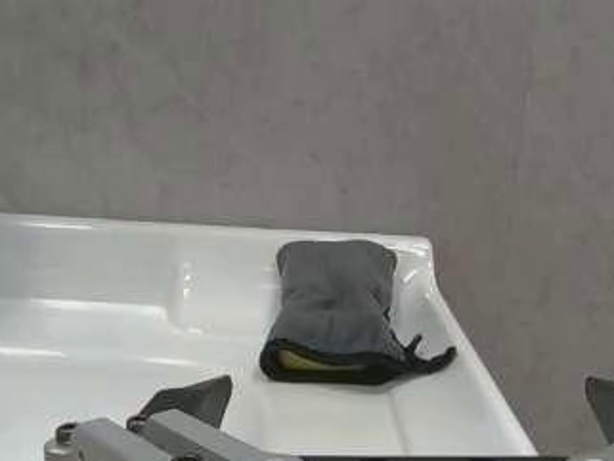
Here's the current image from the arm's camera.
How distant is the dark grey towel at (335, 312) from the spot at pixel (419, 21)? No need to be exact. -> Approx. 10 inches.
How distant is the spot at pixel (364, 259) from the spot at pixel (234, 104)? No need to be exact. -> Approx. 7 inches.
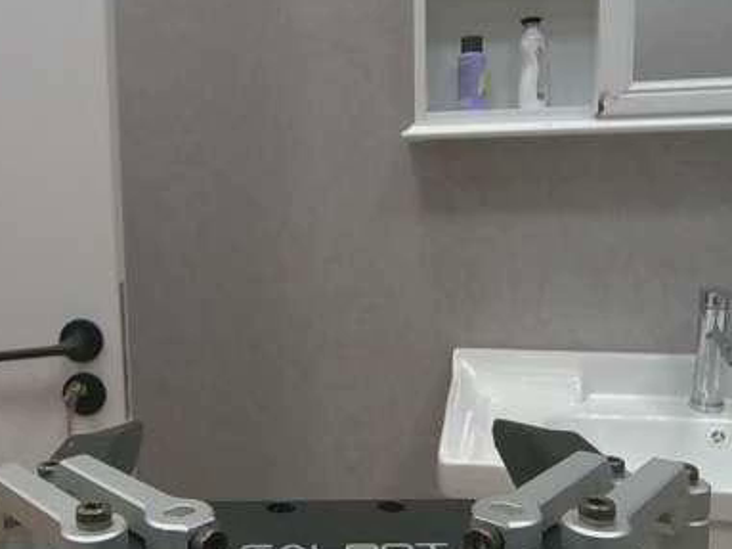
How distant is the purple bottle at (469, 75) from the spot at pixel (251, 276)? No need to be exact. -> Approx. 18 inches.
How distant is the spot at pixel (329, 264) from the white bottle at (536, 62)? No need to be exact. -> Approx. 17 inches.
